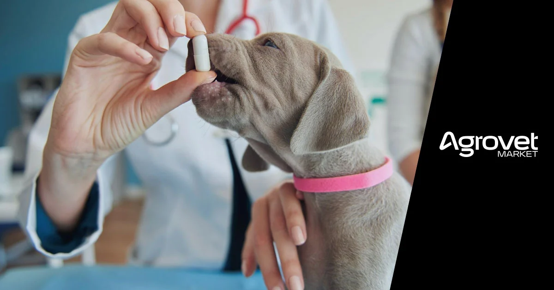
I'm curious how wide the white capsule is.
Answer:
Around 1cm.
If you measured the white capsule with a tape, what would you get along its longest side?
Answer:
Around 2cm.
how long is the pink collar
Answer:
Around 7cm.
